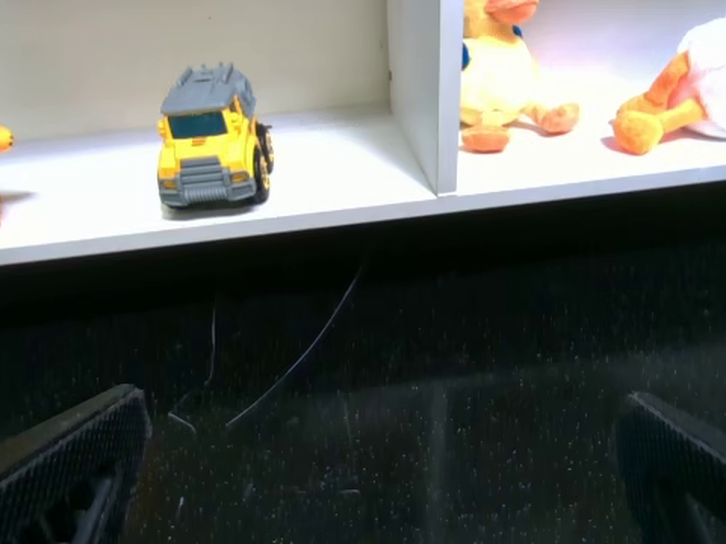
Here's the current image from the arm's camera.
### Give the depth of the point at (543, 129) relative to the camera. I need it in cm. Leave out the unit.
36.6

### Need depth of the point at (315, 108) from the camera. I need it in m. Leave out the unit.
0.455

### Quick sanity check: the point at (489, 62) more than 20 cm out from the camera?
Yes.

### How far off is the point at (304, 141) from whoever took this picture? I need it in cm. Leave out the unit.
39.2

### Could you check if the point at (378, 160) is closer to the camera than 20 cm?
No.

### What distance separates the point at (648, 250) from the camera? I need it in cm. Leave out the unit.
39.8

